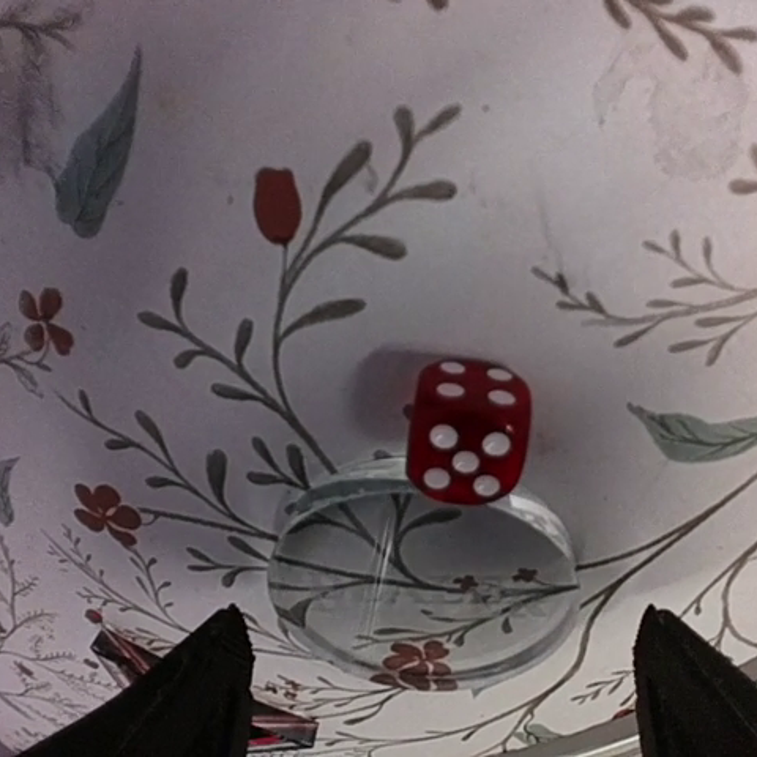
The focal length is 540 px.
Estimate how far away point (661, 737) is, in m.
0.077
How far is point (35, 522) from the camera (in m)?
0.108
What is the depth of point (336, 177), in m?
0.070
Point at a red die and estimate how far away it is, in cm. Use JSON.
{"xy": [469, 434], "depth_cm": 6.9}
